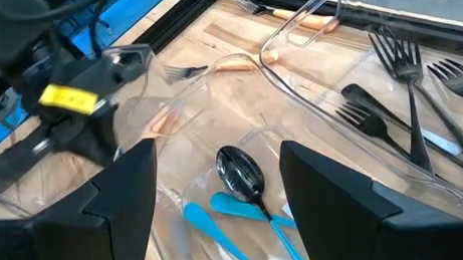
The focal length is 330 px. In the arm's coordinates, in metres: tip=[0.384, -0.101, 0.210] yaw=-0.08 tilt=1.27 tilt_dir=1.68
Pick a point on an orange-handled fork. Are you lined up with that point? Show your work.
Orange-handled fork: pixel (188, 73)
Where the gripper would land if lowered vertically: below the picture
Error right in the picture: about -0.144 m
Error up in the picture: about 0.366 m
Picture right, in the arm's axes = (cos(yaw), sin(yaw)) = (cos(-0.08), sin(-0.08)) = (0.997, -0.080)
Picture up, in the arm's axes = (-sin(yaw), cos(yaw)) = (0.080, 0.997)
Move = error right * picture right + error up * picture up = -0.144 * (0.997, -0.080) + 0.366 * (0.080, 0.997) = (-0.114, 0.376) m
Goal = tip + move = (0.384, -0.101) + (-0.114, 0.376) = (0.270, 0.275) m
Length of the move = sqrt((-0.114)^2 + 0.376^2) = 0.393 m
Lined up (within 0.02 m)? 0.393 >= 0.02, so no
